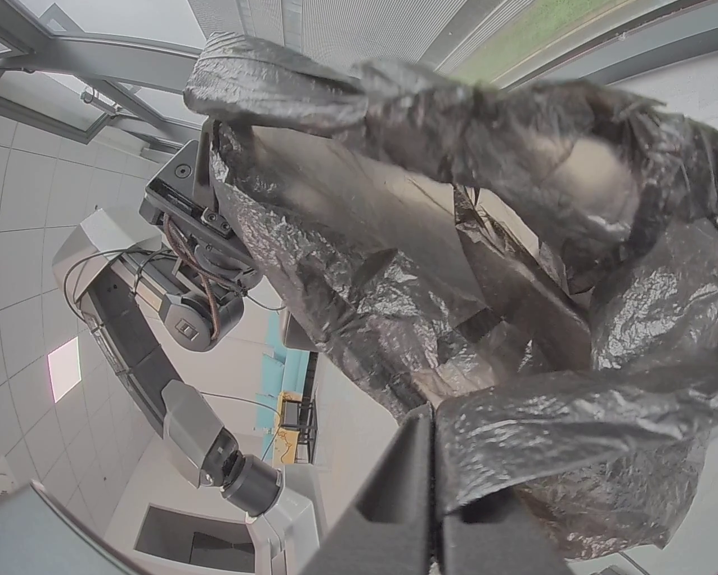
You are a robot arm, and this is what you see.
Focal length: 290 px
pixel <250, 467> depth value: 41.8 cm
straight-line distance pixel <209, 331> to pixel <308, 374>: 403.7 cm
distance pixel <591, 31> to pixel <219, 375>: 488.0 cm
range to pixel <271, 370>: 428.2 cm
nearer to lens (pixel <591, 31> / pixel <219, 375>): Pixel <591, 31>
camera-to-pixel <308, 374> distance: 411.6 cm
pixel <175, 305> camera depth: 28.0 cm
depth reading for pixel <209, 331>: 29.4 cm
